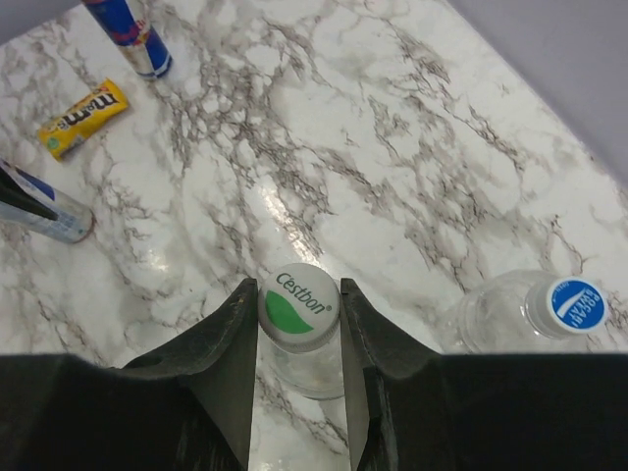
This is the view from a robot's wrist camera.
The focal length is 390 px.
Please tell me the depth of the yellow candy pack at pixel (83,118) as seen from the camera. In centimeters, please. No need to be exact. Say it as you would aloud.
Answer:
forty-nine centimetres
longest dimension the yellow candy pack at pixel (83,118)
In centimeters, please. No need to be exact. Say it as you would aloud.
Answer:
twelve centimetres
